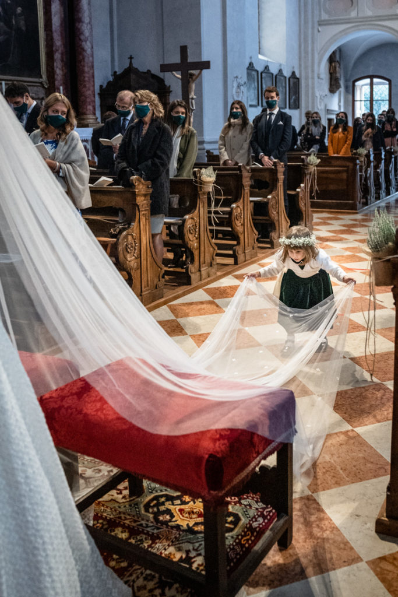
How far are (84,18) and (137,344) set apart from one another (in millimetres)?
9740

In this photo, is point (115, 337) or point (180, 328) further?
point (180, 328)

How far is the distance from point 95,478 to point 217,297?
297 cm

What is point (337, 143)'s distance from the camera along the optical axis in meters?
11.9

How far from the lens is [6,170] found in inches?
72.0

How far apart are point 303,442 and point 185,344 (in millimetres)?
1625

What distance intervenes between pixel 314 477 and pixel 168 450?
1.05 meters

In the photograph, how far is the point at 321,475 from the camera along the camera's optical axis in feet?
8.39

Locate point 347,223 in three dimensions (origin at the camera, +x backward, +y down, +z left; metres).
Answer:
(-9.30, -1.10, -2.18)

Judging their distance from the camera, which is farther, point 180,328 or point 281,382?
point 180,328

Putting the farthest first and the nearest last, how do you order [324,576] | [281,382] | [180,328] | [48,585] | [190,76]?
[190,76] → [180,328] → [281,382] → [324,576] → [48,585]

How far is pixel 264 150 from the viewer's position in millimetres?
7918

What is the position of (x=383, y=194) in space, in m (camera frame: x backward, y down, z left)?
(-12.34, -2.02, -3.59)

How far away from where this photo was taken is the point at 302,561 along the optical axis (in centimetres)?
206

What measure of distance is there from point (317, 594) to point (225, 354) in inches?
56.9

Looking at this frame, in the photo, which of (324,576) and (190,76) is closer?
(324,576)

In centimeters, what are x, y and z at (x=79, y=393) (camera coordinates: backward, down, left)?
(-200, 30, 38)

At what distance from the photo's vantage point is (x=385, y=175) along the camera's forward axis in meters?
12.6

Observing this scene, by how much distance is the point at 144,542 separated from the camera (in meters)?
2.17

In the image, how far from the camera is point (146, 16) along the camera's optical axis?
39.7 ft

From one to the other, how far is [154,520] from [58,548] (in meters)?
0.82

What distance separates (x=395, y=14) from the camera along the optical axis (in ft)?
53.8

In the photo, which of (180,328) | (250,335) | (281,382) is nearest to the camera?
(281,382)
